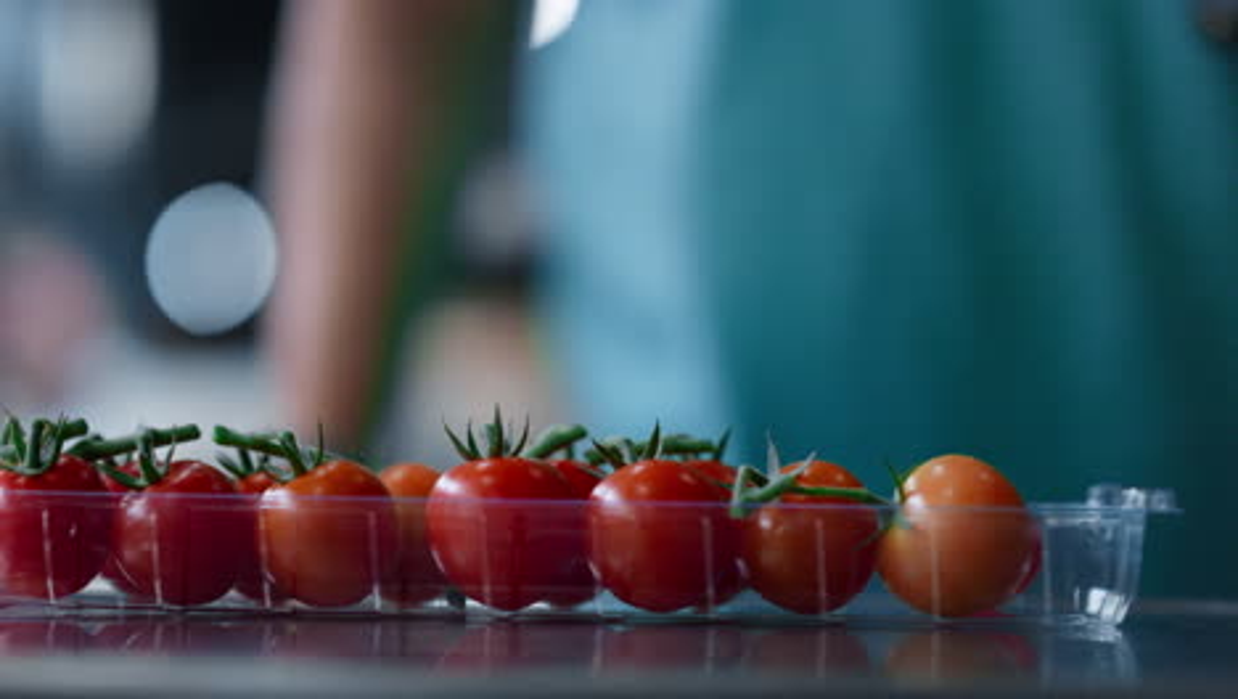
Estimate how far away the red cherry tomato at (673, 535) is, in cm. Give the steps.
Edge pixels: (661, 458), (661, 613)
Actual size ≈ 3.1 cm
Size in the image = 613 − 458 = 155 px
Focal length ≈ 2820 px
Depth = focal length × actual size / size in the image = 2820 × 3.1 / 155 = 56.4 cm
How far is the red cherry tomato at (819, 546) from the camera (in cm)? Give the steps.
Edge pixels: (813, 459), (812, 615)
Actual size ≈ 3.1 cm
Size in the image = √((813 − 812)² + (615 − 459)²) = 156 px
Depth = focal length × actual size / size in the image = 2820 × 3.1 / 156 = 56.0 cm
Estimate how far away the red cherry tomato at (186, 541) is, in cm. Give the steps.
Edge pixels: (180, 459), (180, 606)
Actual size ≈ 3.0 cm
Size in the image = 606 − 459 = 147 px
Depth = focal length × actual size / size in the image = 2820 × 3.0 / 147 = 57.6 cm
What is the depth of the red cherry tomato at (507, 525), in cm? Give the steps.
Edge pixels: (427, 535), (585, 535)
Actual size ≈ 3.2 cm
Size in the image = 585 − 427 = 158 px
Depth = focal length × actual size / size in the image = 2820 × 3.2 / 158 = 57.1 cm
